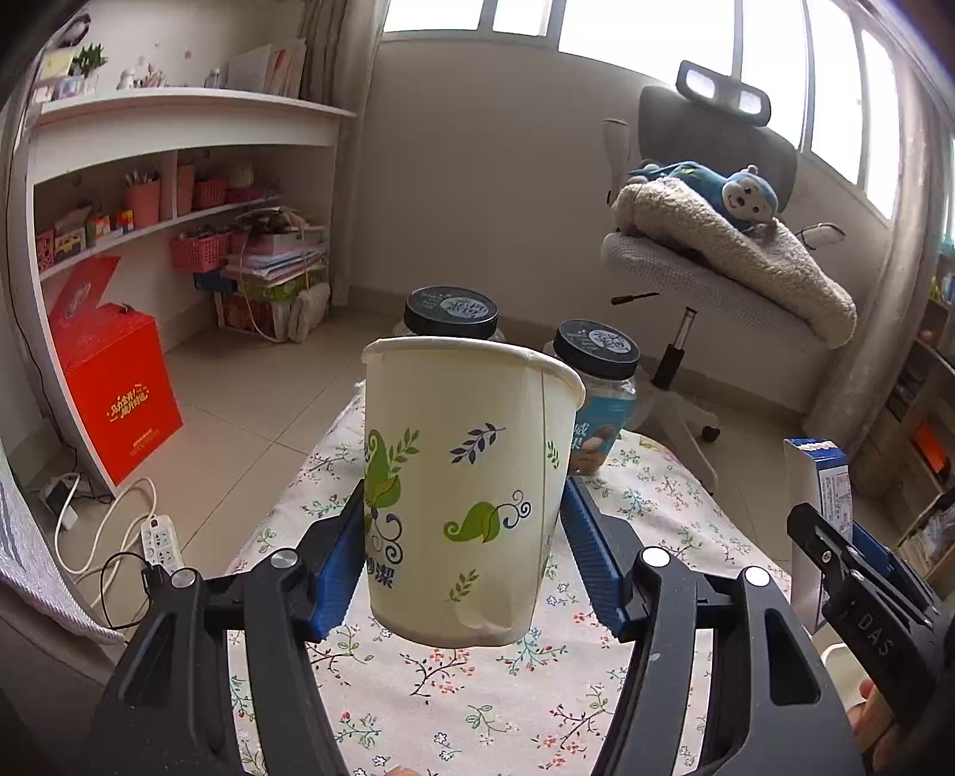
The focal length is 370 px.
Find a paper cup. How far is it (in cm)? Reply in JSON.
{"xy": [469, 424], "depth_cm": 8.5}
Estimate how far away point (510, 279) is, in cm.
119.6
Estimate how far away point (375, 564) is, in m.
0.090
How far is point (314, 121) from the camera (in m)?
0.762
